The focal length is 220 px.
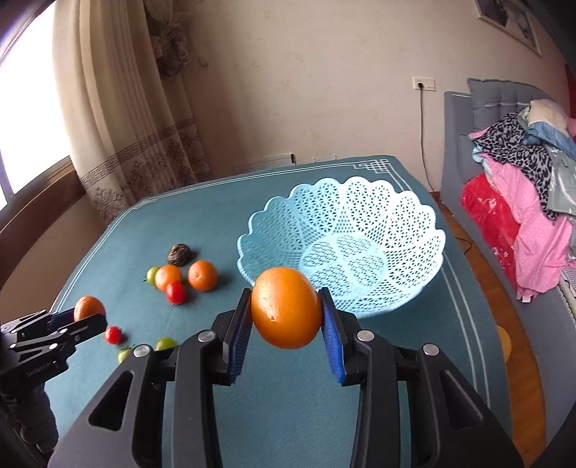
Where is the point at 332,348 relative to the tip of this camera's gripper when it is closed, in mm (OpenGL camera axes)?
(17, -7, 51)

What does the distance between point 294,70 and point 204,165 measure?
85.6 centimetres

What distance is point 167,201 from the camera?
53.7 cm

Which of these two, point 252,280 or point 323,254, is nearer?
point 252,280

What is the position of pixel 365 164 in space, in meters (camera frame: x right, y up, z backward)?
(0.180, 0.166, -0.461)

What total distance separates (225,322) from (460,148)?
5.306 feet

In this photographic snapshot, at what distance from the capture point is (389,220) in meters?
0.261

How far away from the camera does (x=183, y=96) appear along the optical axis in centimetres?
108.3

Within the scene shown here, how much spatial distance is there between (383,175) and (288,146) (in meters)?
1.087

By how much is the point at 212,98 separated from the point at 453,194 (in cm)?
176.8

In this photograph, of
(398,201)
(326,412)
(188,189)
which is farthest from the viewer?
(188,189)

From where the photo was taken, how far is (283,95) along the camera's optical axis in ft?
3.792

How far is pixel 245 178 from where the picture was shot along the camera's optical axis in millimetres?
535

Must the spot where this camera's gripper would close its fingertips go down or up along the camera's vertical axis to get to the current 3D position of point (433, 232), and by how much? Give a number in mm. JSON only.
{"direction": "up", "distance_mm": 43}

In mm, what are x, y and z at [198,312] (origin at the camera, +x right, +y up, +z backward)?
(-106, -91, -243)

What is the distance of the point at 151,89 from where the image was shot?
0.769 metres

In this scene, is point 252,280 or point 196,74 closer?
point 252,280

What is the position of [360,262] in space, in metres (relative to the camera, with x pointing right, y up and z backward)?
(0.087, -0.029, -0.244)

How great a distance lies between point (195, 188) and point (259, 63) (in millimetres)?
1033

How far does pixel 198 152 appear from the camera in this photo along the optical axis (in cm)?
131.3

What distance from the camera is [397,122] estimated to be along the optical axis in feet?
3.859

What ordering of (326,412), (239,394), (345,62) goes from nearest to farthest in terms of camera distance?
(326,412)
(239,394)
(345,62)

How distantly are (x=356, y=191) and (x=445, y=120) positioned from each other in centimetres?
147.2

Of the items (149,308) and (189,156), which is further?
(189,156)

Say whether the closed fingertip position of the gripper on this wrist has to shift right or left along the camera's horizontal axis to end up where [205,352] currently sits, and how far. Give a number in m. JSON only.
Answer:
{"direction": "left", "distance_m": 0.029}

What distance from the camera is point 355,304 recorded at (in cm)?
20.0

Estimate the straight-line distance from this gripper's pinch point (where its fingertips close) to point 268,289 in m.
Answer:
0.031
